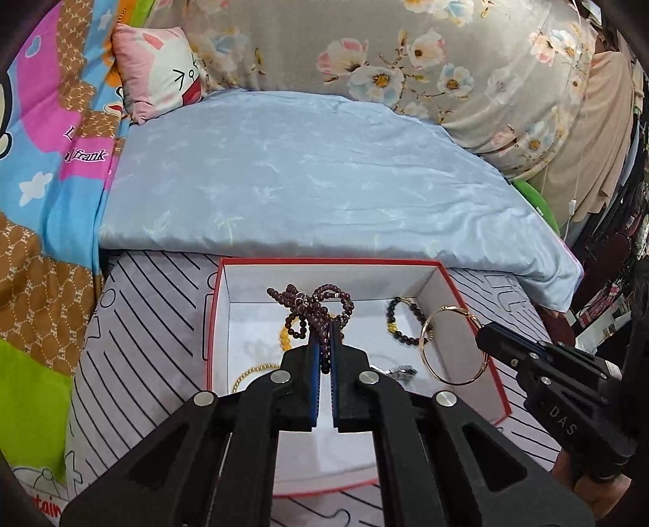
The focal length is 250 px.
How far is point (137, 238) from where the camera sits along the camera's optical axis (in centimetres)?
23.4

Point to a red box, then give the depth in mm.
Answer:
[212, 324], 164 mm

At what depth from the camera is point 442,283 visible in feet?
0.83

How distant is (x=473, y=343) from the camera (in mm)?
202

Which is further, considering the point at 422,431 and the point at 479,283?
the point at 479,283

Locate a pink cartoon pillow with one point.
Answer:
[162, 77]

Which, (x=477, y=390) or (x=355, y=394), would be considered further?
(x=477, y=390)

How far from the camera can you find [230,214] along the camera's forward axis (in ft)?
0.93

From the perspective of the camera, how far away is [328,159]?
1.488ft

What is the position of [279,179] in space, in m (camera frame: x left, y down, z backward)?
(0.069, -0.128, -0.361)

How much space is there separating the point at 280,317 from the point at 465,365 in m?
0.20

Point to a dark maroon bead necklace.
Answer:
(312, 304)

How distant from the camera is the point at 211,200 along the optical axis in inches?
11.62

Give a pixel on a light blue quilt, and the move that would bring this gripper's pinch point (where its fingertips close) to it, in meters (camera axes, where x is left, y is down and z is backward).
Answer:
[308,174], offset (0.027, -0.180, -0.259)

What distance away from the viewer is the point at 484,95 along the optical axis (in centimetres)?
73.0

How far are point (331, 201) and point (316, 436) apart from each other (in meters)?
0.29

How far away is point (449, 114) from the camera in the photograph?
0.87 metres

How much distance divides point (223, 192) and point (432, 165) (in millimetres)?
553

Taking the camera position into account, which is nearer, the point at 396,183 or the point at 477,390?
the point at 477,390

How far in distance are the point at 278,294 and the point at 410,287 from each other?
7.45 inches

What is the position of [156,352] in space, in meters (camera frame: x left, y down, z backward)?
(0.158, 0.084, -0.185)
